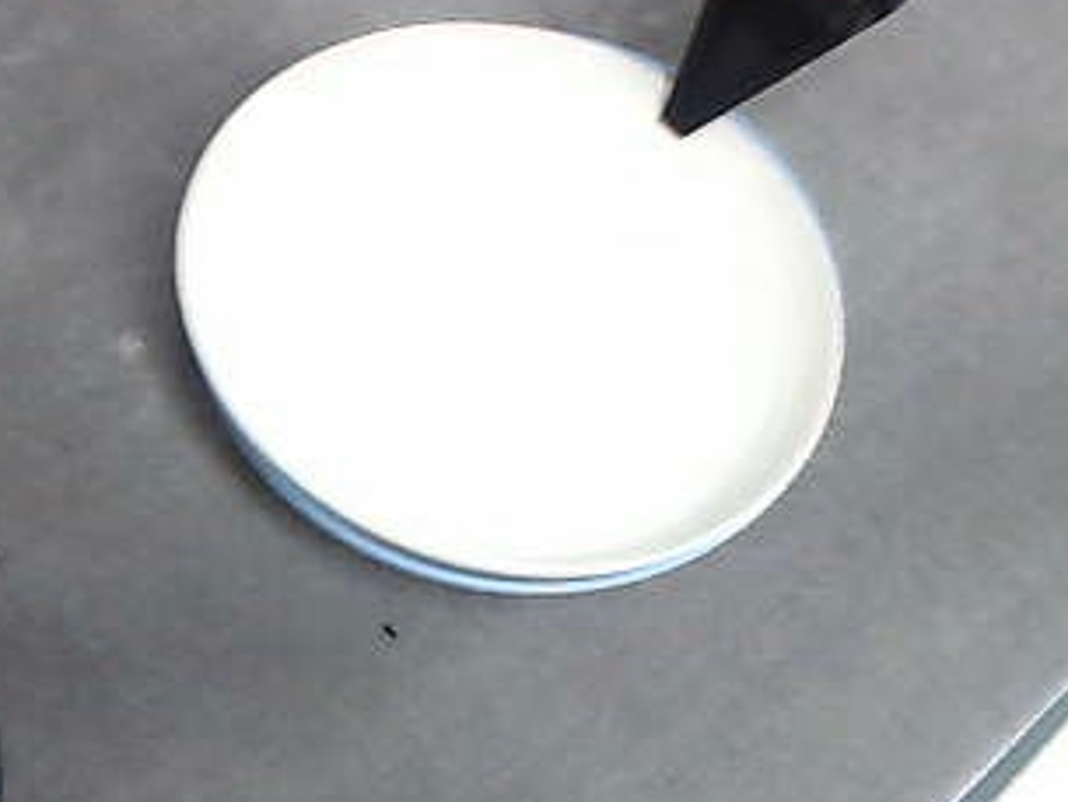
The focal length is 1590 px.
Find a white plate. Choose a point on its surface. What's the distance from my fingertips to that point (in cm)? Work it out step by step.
Where the fingertips would meet: pixel (606, 730), depth: about 12.3 cm
White plate: pixel (516, 295), depth: about 54.1 cm
Forward = object depth - fingertip depth = 54.1 - 12.3 = 41.8 cm
Right of the fingertips: about -2.7 cm
Down from the fingertips: about -4.8 cm
Total distance = sqrt(forward^2 + right^2 + down^2) = sqrt(41.8^2 + (-2.7)^2 + (-4.8)^2) = 42.2 cm
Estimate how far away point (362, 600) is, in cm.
49.8
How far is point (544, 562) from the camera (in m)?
0.492
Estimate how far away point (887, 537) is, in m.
0.533
